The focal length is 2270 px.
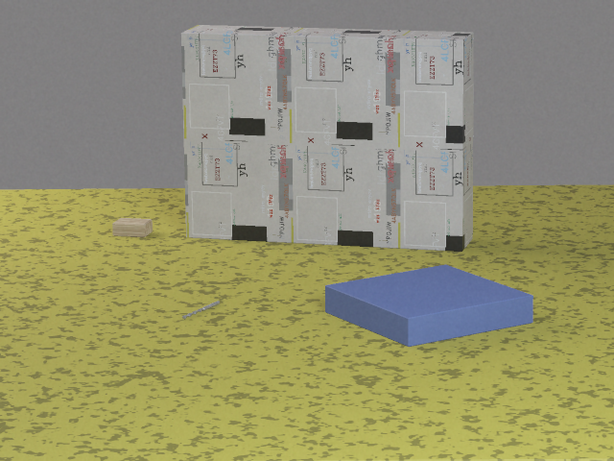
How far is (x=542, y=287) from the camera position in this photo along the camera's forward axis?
202.5 cm

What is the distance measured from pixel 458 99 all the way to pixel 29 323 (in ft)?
1.539

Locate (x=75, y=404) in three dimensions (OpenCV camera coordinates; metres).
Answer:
(-0.175, 0.131, 1.709)

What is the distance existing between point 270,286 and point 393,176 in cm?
19.3

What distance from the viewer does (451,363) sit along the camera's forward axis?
1.801 meters

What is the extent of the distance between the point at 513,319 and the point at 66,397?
0.399 meters

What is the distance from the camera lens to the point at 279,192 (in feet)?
7.181

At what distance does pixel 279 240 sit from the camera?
2200 millimetres

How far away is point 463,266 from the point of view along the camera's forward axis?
210.2cm

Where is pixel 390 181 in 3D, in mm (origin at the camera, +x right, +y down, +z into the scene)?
(80, -46, 2157)

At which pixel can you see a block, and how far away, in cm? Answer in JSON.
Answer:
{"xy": [132, 228], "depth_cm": 222.7}

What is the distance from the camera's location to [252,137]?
2.183m

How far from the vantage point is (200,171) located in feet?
7.232

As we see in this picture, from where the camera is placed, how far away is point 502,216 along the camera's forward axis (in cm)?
229.7

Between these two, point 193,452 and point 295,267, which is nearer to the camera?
point 193,452

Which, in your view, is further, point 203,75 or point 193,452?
point 203,75

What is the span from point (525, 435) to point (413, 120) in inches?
22.53

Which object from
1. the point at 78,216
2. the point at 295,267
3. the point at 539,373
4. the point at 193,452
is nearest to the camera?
the point at 193,452
